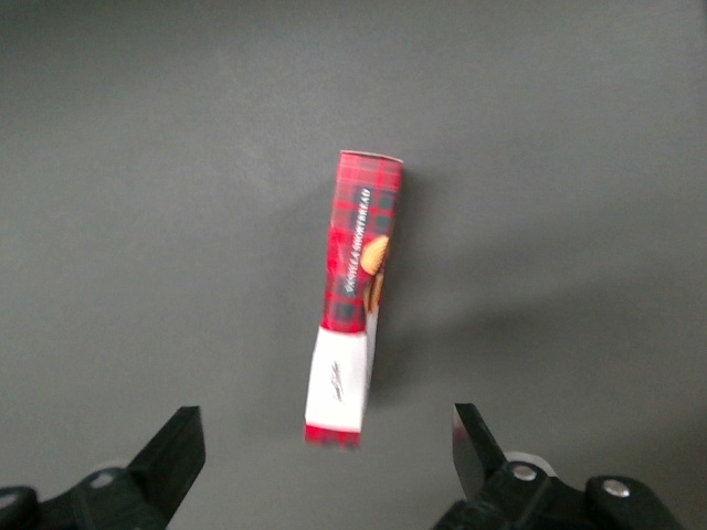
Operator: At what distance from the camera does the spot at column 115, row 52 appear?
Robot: I'd estimate 37.3 cm.
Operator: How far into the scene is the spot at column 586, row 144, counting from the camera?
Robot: Approximately 36.0 cm.
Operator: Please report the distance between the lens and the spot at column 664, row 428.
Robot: Looks like 39.7 cm.
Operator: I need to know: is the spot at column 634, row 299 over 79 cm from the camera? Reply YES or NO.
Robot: NO
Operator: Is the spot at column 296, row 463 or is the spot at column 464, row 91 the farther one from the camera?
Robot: The spot at column 296, row 463, it's more distant.
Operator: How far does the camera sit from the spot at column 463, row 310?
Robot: Close to 39.1 cm.
